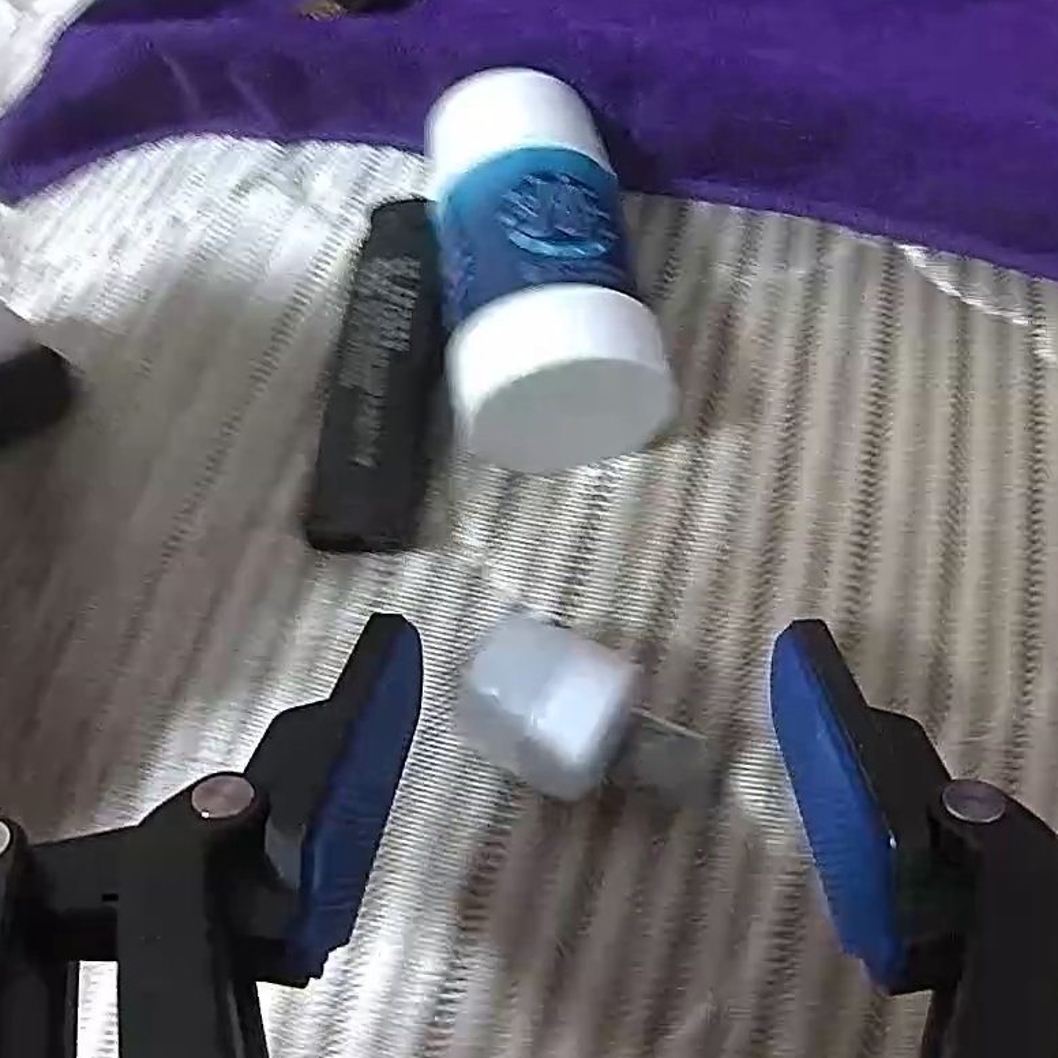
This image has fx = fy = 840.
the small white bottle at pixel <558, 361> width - 0.03 metres.
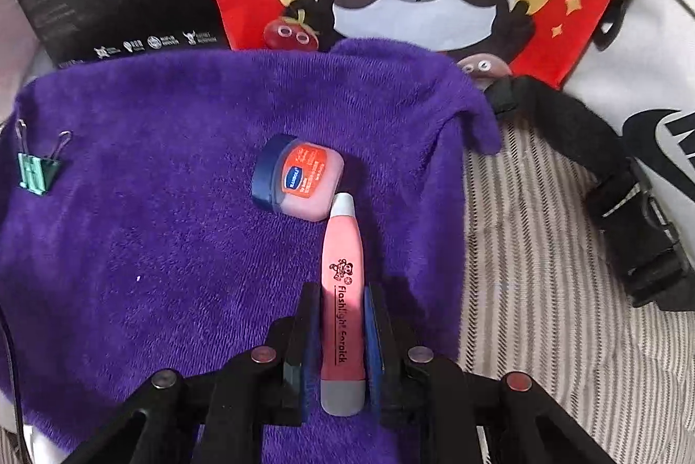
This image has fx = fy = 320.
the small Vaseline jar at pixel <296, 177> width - 0.04 metres.
